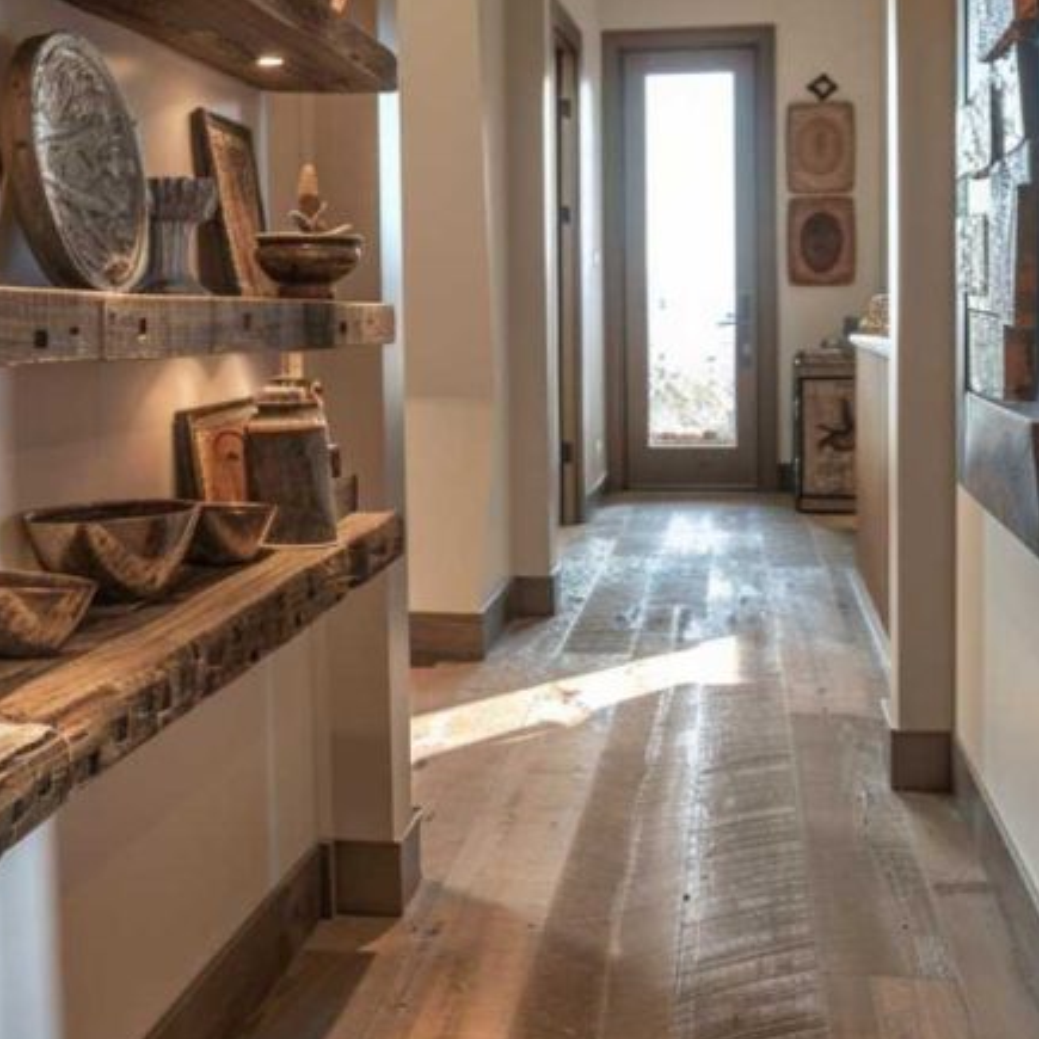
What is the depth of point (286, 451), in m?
2.543
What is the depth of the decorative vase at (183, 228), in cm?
210.0
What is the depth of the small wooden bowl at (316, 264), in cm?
259.6
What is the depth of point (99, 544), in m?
2.031
